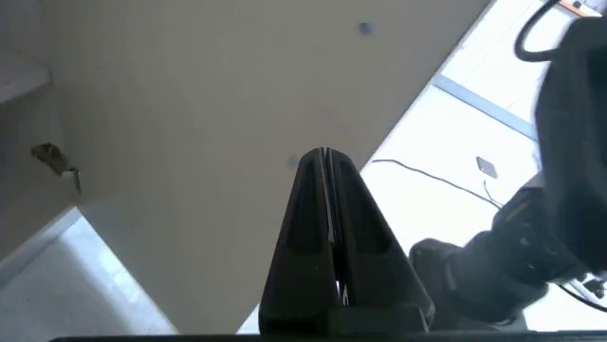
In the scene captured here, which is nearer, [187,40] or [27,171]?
[187,40]

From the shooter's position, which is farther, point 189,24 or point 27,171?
point 27,171

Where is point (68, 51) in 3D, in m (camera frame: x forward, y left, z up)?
(0.375, 0.284, 0.148)

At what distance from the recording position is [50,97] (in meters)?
0.42

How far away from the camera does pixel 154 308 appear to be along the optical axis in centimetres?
63.6

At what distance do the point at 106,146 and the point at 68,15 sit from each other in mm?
189

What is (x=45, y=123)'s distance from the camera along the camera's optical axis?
1.499 ft

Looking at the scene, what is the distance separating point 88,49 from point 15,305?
0.49m

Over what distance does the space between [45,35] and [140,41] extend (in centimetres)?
12.1

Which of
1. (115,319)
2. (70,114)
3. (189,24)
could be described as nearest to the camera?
(189,24)

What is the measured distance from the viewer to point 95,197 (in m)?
0.56

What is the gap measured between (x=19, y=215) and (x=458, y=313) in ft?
2.26

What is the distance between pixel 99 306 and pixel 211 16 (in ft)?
1.92

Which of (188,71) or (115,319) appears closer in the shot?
(188,71)

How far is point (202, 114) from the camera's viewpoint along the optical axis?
15.57 inches

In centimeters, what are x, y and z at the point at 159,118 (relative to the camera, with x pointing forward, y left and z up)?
(41.8, 19.2, 7.4)

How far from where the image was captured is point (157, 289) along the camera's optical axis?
0.65 meters

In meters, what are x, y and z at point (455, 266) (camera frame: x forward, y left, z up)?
(0.356, -0.179, -0.108)

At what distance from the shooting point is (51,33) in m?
0.36

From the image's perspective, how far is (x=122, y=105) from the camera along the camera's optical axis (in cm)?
41.6

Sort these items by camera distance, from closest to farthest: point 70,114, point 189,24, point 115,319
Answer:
point 189,24
point 70,114
point 115,319

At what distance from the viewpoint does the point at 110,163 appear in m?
0.49

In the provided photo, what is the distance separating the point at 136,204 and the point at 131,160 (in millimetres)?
105
